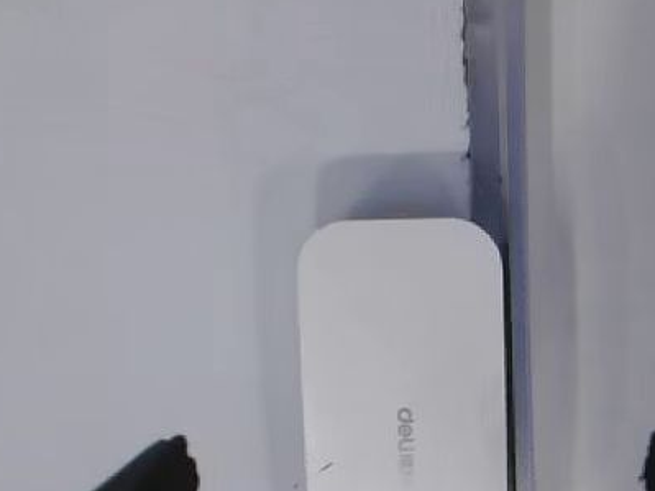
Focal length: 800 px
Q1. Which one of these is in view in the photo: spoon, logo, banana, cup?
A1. Logo

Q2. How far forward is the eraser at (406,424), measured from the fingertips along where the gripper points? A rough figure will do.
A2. Around 108 millimeters forward.

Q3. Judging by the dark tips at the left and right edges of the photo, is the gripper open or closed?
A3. The gripper is open.

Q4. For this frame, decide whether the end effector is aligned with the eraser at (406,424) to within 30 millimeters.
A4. no

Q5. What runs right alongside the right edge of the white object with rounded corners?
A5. A long, straight greyish strip

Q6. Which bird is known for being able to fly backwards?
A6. The hummingbird

